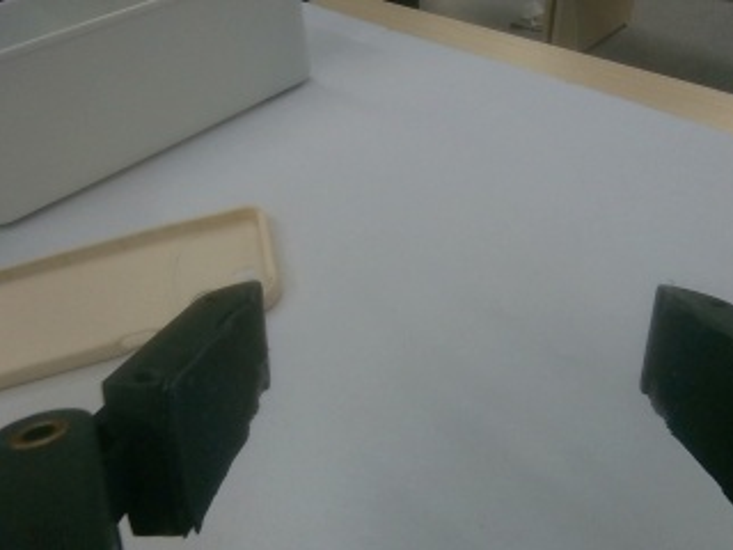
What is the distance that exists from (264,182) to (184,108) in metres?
0.090

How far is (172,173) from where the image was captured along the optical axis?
35.3 centimetres

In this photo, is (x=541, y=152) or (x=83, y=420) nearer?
(x=83, y=420)

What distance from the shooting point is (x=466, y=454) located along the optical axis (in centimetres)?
19.0

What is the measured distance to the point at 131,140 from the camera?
0.350m

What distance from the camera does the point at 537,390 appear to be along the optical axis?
0.204 metres

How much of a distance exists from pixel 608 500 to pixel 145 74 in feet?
1.156

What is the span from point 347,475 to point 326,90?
31.7 centimetres

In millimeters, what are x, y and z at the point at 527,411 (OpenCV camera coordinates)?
(66, 56, 199)

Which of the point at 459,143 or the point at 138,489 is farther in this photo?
the point at 459,143

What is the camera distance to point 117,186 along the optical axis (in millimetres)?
349

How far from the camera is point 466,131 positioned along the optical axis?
34.5 cm

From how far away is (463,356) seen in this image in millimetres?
221

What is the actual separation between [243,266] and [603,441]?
19.6 centimetres

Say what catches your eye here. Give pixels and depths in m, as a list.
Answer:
- white bin [120, 92]: 0.330 m
- beige case [97, 303]: 0.273 m

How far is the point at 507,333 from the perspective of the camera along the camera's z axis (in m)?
0.226

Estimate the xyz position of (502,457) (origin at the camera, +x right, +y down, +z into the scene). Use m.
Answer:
(0.053, 0.070, 0.188)

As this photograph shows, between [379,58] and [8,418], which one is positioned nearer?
[8,418]
